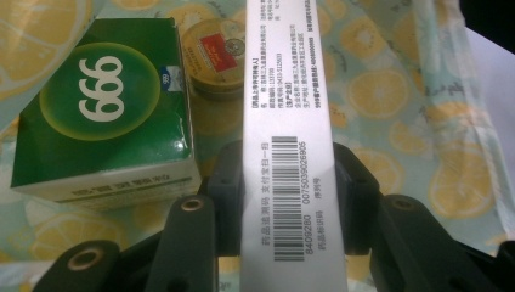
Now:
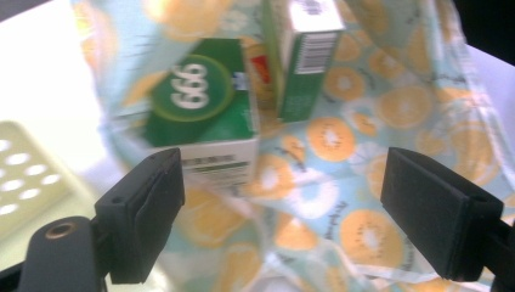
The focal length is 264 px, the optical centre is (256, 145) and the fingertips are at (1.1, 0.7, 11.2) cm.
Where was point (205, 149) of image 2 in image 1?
[124, 174]
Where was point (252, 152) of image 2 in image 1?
[192, 169]
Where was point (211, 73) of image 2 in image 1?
[131, 69]
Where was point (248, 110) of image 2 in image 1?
[184, 118]
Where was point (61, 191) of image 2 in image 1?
out of view
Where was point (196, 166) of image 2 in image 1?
[118, 189]
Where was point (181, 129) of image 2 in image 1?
[88, 152]
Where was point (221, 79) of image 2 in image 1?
[145, 77]
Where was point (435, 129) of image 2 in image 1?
[415, 126]
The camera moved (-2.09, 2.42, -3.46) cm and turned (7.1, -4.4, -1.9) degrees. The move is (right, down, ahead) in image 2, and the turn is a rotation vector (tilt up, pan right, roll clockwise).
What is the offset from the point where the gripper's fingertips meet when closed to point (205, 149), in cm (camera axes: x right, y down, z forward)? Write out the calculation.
Same point in image 1: (124, 174)
Lens distortion: small
Without the rotation = (124, 174) rotated by (-7.1, 4.4, 1.9) degrees = (145, 202)
Parallax in x = 145 - 205 = -60 px
Pixels from centre = 145 - 256 = -111 px
Depth = (focal length · move right - pixels from centre · move ahead) / parallax = (264 · (-2.09) - (-111) · (-3.46)) / (-60) = (-551.76 - 384.06) / (-60) = -935.82 / (-60) = 15.6 cm
Right of the camera = (x - centre x) · depth / focal length = (205 - 256) · 15.6 / 264 = -3.0 cm
Down from the camera = (y - centre y) · depth / focal length = (149 - 145) · 15.6 / 264 = 0.2 cm
From the fingertips = (right, down, depth) - fingertips = (-3.0, 0.2, 15.6) - (1.1, 0.7, 11.2) = (-4.1, -0.5, 4.4) cm
Is that point where the fingertips would close? no
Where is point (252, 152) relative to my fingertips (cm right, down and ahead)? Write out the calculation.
Same point in image 1: (192, 169)
Lens distortion: small
Without the rotation = (192, 169) rotated by (-7.1, 4.4, 1.9) degrees = (211, 200)
Parallax in y = 200 - 152 = 48 px
Pixels from centre = 200 - 145 = 55 px
Depth = (focal length · move down - pixels from centre · move ahead) / parallax = (264 · 2.42 - 55 · (-3.46)) / 48 = (638.88 - (-190.3)) / 48 = 829.18 / 48 = 17.3 cm
Right of the camera = (x - centre x) · depth / focal length = (252 - 256) · 17.3 / 264 = -0.3 cm
Down from the camera = (y - centre y) · depth / focal length = (152 - 145) · 17.3 / 264 = 0.5 cm
From the fingertips = (right, down, depth) - fingertips = (-0.3, 0.5, 17.3) - (1.1, 0.7, 11.2) = (-1.4, -0.2, 6.1) cm
Is that point where the fingertips would close? no
